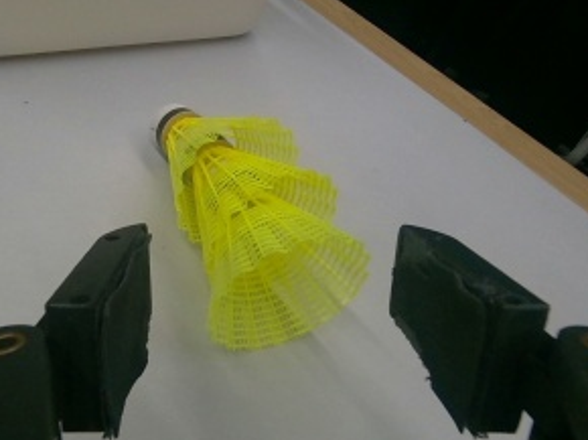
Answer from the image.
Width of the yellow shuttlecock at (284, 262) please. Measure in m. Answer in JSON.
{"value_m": 0.066}

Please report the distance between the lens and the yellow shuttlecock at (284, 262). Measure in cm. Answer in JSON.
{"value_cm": 19.4}

